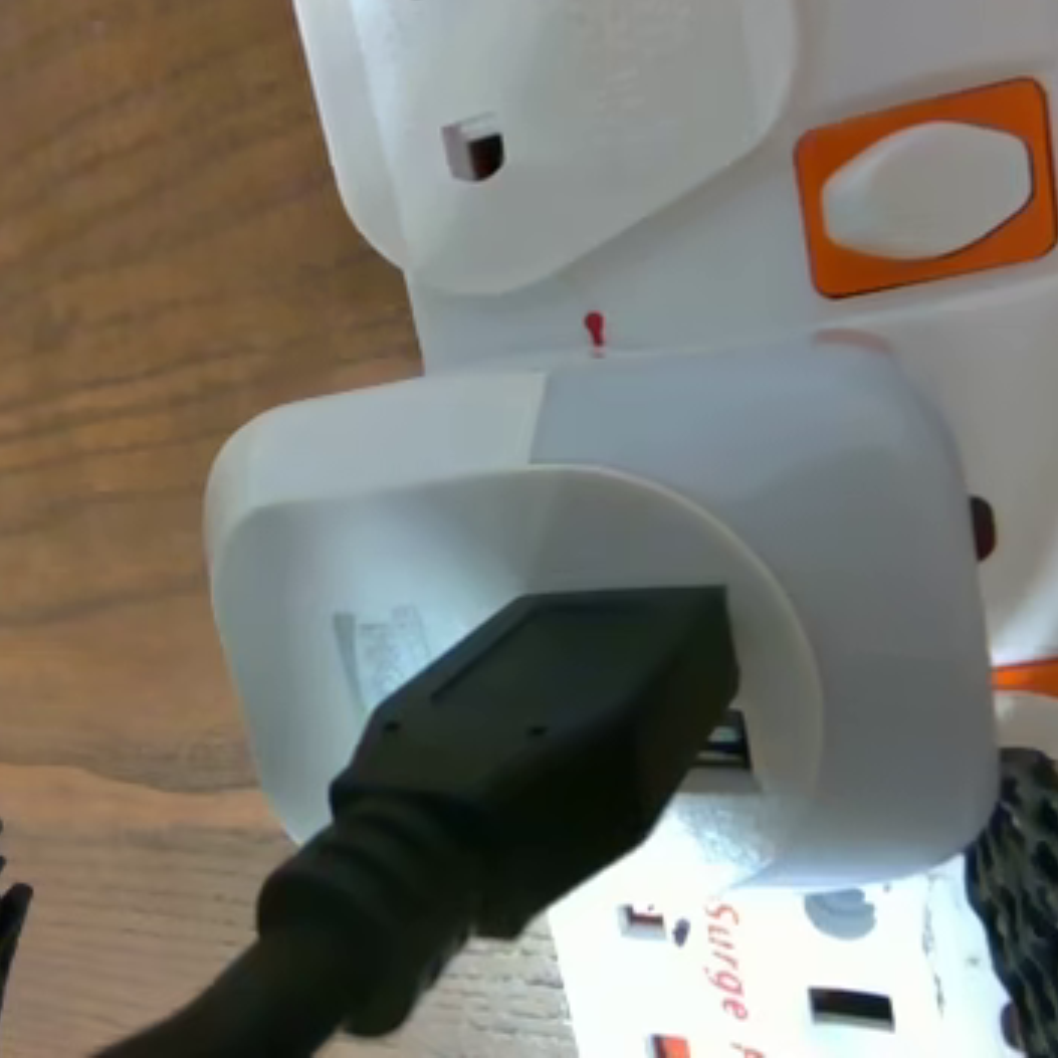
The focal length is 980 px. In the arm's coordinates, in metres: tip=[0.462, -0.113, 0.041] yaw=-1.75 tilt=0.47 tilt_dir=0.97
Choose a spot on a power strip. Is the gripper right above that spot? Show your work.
Power strip: pixel (926, 119)
Spot straight below the gripper: (596, 678)
Gap right in the image: about 0.035 m
Gap up in the image: about 0.069 m
Image right, in the arm's axes = (cos(yaw), sin(yaw)) = (cos(-1.75), sin(-1.75)) = (-0.178, -0.984)
Image up, in the arm's axes = (-sin(yaw), cos(yaw)) = (0.984, -0.178)
Move = gap right * image right + gap up * image up = 0.035 * (-0.178, -0.984) + 0.069 * (0.984, -0.178) = (0.062, -0.047) m
New position = tip + move = (0.462, -0.113) + (0.062, -0.047) = (0.524, -0.160) m
Distance to move = sqrt(0.062^2 + (-0.047)^2) = 0.078 m
Lined up (within 0.02 m)? 0.078 >= 0.02, so no
